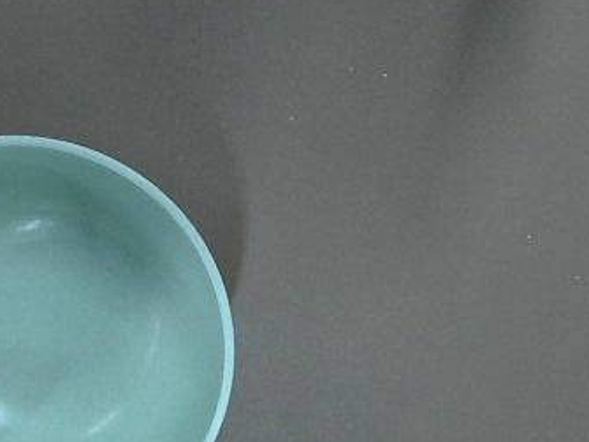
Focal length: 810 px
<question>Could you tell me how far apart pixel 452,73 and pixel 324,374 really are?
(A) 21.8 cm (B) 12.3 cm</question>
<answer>(B)</answer>
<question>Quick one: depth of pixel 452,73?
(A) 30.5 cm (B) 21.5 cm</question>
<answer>(A)</answer>
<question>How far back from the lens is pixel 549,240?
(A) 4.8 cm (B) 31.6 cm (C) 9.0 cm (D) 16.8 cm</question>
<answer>(B)</answer>
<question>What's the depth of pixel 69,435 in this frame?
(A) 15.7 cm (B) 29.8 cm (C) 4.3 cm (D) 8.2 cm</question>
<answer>(B)</answer>
